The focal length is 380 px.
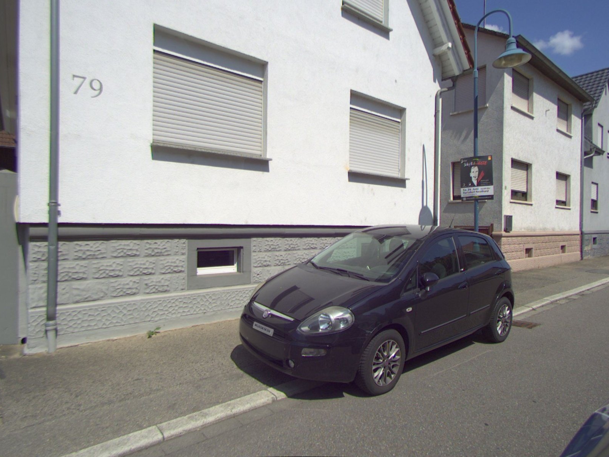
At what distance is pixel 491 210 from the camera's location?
39.0 feet

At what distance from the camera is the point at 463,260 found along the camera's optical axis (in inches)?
181

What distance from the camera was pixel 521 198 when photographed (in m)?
12.2

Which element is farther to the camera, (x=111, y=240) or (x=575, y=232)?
(x=575, y=232)

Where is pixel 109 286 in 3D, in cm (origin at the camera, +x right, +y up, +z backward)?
(-236, -67, -457)

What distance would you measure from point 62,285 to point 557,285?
1042cm

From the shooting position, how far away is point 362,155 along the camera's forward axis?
7469mm

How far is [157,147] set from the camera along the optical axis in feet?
16.0

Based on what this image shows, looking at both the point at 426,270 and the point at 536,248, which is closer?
the point at 426,270

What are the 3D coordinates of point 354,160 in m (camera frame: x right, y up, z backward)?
(0.98, 1.26, -7.34)

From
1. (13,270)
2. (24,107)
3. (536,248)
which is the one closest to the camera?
(24,107)

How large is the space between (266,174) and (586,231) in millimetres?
16699

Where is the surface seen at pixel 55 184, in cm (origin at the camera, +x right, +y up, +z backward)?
(-268, 46, -405)

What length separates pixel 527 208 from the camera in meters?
12.6

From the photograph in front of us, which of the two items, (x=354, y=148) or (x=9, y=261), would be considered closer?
(x=9, y=261)

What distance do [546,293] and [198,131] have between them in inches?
315

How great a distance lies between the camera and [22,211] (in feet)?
13.1

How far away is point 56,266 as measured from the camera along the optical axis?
13.9ft

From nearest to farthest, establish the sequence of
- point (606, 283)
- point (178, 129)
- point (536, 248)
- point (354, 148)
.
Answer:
1. point (178, 129)
2. point (354, 148)
3. point (606, 283)
4. point (536, 248)

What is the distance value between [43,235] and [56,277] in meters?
0.47

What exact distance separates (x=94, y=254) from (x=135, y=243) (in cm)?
48

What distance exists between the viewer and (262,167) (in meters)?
5.89

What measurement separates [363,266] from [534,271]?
8.82m
